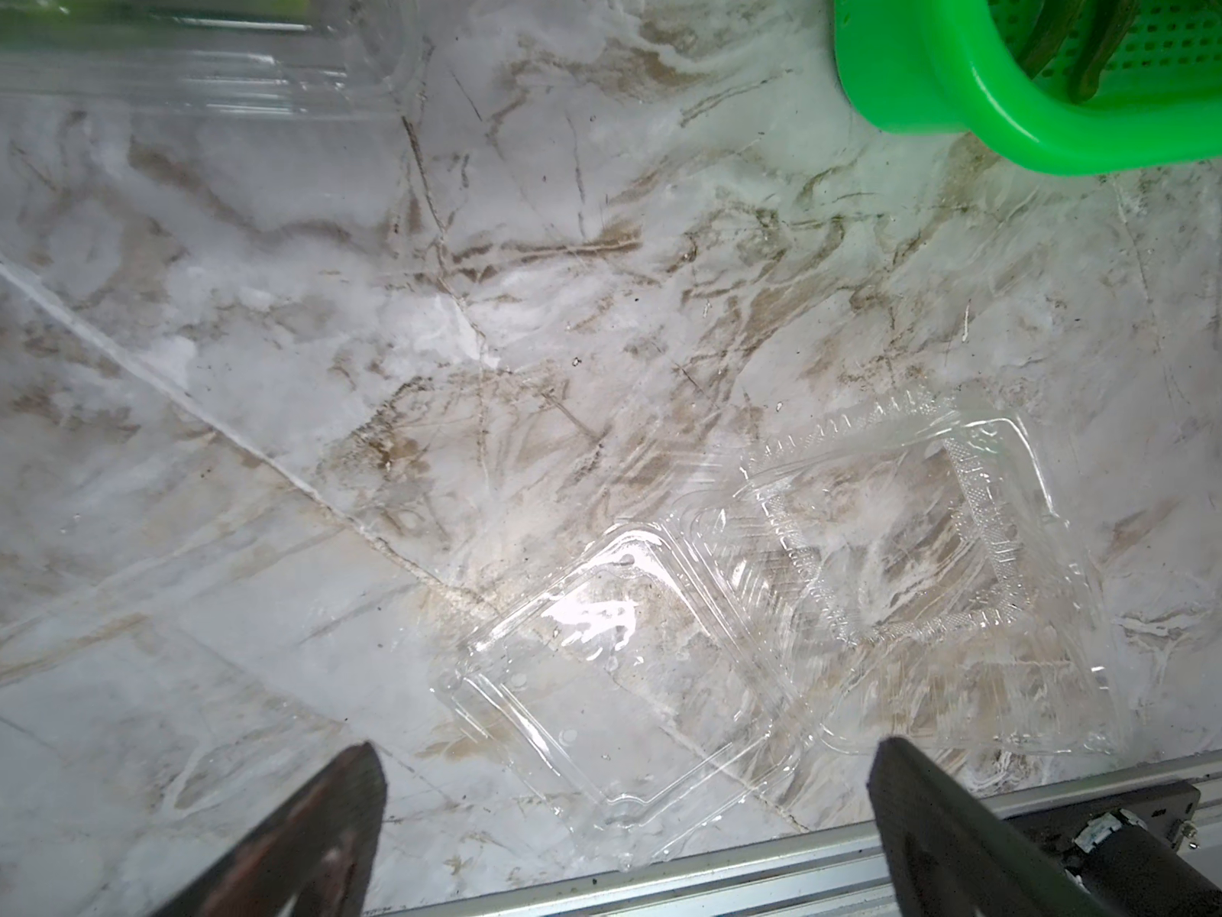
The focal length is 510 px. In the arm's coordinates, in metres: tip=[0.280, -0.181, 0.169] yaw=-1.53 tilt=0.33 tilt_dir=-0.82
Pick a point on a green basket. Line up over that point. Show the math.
Green basket: pixel (1155, 119)
Going straight down, the gripper lands at: (546, 504)
Gap right in the image ≈ 0.179 m
Gap up in the image ≈ 0.132 m
Image right, in the arm's axes = (cos(yaw), sin(yaw)) = (cos(-1.53), sin(-1.53)) = (0.041, -0.999)
Image up, in the arm's axes = (-sin(yaw), cos(yaw)) = (0.999, 0.041)
Move = gap right * image right + gap up * image up = 0.179 * (0.041, -0.999) + 0.132 * (0.999, 0.041) = (0.139, -0.173) m
Goal = tip + move = (0.280, -0.181) + (0.139, -0.173) = (0.419, -0.354) m
Length of the move = sqrt(0.139^2 + (-0.173)^2) = 0.222 m
Lined up before moving (within 0.02 m)? 0.222 >= 0.02, so no
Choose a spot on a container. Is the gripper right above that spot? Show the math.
Container: pixel (320, 59)
Going straight down, the gripper lands at: (546, 504)
Gap right in the image ≈ -0.073 m
Gap up in the image ≈ 0.160 m
Image right, in the arm's axes = (cos(yaw), sin(yaw)) = (cos(-1.53), sin(-1.53)) = (0.041, -0.999)
Image up, in the arm's axes = (-sin(yaw), cos(yaw)) = (0.999, 0.041)
Move = gap right * image right + gap up * image up = -0.073 * (0.041, -0.999) + 0.160 * (0.999, 0.041) = (0.157, 0.079) m
Goal = tip + move = (0.280, -0.181) + (0.157, 0.079) = (0.437, -0.102) m
Length of the move = sqrt(0.157^2 + 0.079^2) = 0.176 m
Lined up (within 0.02 m)? 0.176 >= 0.02, so no
